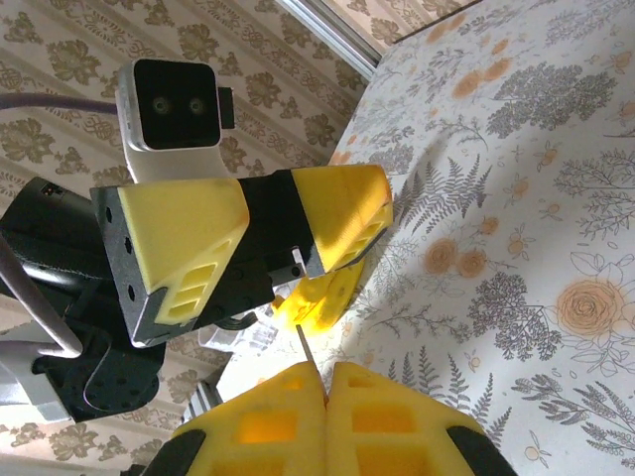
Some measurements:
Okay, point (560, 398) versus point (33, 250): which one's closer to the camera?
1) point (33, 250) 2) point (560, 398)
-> 1
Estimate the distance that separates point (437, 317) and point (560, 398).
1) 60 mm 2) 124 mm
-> 2
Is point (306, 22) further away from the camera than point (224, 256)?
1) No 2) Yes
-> 2
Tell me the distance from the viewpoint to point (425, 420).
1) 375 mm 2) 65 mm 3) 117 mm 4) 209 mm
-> 2
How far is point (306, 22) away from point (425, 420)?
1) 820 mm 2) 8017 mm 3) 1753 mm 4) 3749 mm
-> 1
